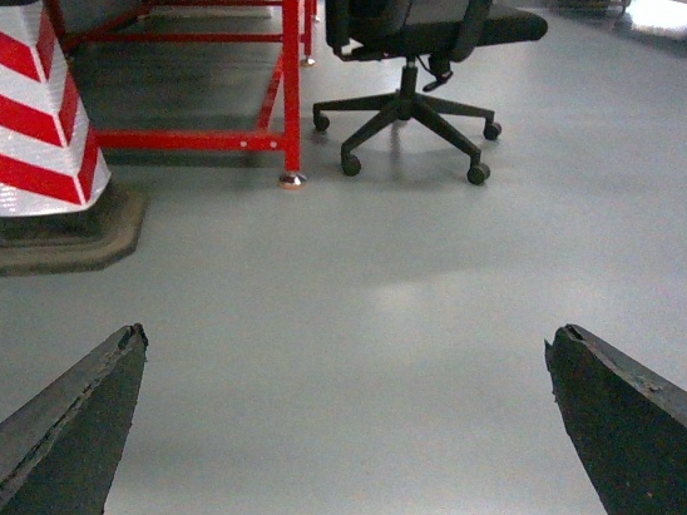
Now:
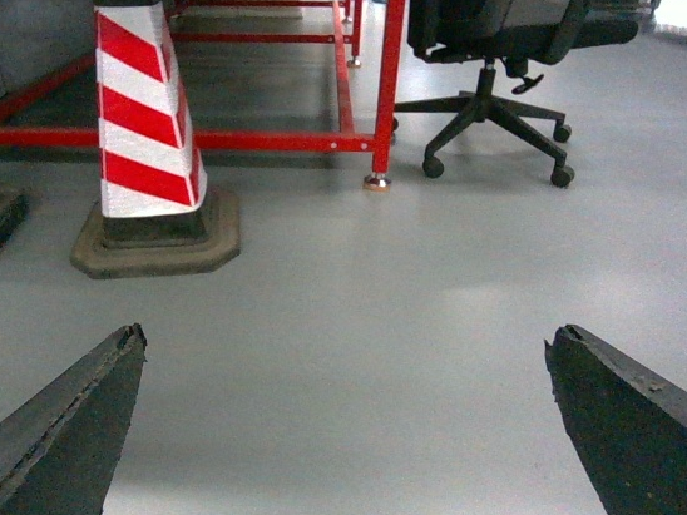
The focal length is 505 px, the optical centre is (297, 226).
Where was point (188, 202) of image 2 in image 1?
[78, 201]
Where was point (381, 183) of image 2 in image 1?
[296, 181]
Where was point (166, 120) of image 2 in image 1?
[47, 120]
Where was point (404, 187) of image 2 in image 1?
[320, 185]
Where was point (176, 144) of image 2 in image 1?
[60, 143]
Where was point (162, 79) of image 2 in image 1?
[39, 79]
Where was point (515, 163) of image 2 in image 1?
[439, 161]
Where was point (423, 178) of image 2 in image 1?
[340, 176]
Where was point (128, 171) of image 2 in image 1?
[13, 170]
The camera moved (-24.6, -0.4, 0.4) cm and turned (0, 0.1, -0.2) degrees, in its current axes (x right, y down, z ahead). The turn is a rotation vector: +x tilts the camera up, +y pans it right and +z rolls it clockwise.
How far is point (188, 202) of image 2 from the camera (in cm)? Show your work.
In image 1: (78, 201)
Lens distortion: small
With the camera's turn undone = (78, 201) rotated by (0, -0.1, 0.2) degrees = (77, 200)
Disparity in x = 77 − 188 = -111 px
Pixels from centre = 77 − 297 = -220 px
Depth = (focal length × move right − pixels from centre × move ahead) ÷ disparity = (505 × (-24.6) − (-220) × 0.4) ÷ (-111) = (-12423 − (-88)) ÷ (-111) = -12335 ÷ (-111) = 111.1 cm
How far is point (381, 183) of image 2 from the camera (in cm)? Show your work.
In image 1: (296, 181)
Lens distortion: small
With the camera's turn undone = (296, 181) rotated by (0, -0.1, 0.2) degrees = (295, 181)
Disparity in x = 295 − 381 = -86 px
Pixels from centre = 295 − 297 = -2 px
Depth = (focal length × move right − pixels from centre × move ahead) ÷ disparity = (505 × (-24.6) − (-2) × 0.4) ÷ (-86) = (-12423 − (-0.8)) ÷ (-86) = -12422.2 ÷ (-86) = 144.4 cm
